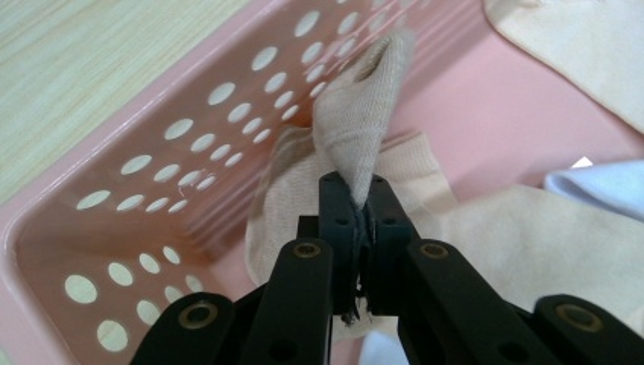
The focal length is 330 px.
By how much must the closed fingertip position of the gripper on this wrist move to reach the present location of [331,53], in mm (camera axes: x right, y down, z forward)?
(-6, -52, 1)

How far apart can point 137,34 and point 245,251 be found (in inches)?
4.84

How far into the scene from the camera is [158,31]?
0.543ft

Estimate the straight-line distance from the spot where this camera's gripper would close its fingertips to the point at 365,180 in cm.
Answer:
1.8

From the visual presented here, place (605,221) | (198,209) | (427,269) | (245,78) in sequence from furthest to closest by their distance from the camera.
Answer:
(198,209) → (605,221) → (245,78) → (427,269)

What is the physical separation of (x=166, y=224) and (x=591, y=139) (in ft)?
0.639

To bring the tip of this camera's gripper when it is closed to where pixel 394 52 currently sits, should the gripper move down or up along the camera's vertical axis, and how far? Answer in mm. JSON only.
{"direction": "up", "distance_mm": 46}

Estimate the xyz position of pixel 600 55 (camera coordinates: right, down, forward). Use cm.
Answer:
(12.9, -5.9, 15.1)

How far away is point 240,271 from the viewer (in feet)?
0.504

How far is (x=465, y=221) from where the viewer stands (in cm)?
12.9

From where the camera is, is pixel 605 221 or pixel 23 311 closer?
pixel 23 311

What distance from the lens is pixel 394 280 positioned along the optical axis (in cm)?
8.1

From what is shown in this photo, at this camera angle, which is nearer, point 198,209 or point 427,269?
point 427,269

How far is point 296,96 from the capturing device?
0.122 m

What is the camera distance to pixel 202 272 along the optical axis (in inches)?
5.70

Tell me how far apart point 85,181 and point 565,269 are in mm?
154

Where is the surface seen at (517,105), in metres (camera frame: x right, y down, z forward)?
(0.092, -0.036, 0.155)

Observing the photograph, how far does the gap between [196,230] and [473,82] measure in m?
0.148

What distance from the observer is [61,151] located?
0.535 feet

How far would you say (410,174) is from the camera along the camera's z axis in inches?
5.71

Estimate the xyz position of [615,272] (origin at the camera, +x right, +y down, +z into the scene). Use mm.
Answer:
(101, 31, 113)

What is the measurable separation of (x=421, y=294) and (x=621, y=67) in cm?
16.3

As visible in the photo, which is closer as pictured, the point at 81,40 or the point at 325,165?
the point at 325,165

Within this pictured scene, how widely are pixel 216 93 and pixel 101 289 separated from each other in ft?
0.213

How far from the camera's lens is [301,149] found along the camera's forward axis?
0.136m

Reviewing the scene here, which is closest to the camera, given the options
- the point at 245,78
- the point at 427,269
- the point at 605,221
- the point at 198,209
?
the point at 427,269

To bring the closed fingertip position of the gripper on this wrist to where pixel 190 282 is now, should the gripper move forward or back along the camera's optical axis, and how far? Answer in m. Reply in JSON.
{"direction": "forward", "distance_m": 0.019}
